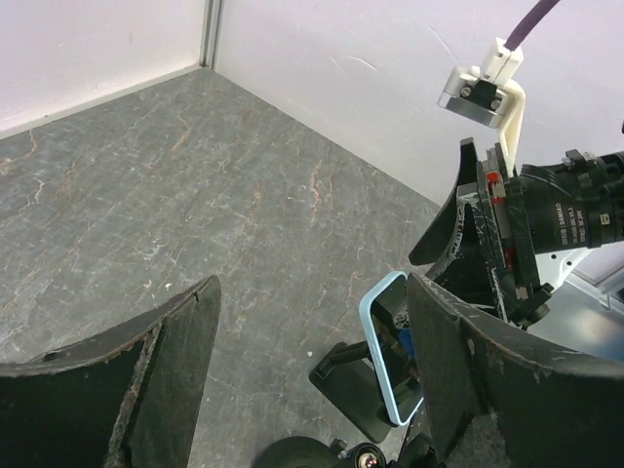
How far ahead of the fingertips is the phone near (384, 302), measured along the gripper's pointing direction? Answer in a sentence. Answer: The approach-axis offset between the TCP and the phone near (384, 302) is 0.101 meters.
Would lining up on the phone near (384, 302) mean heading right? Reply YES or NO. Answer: YES
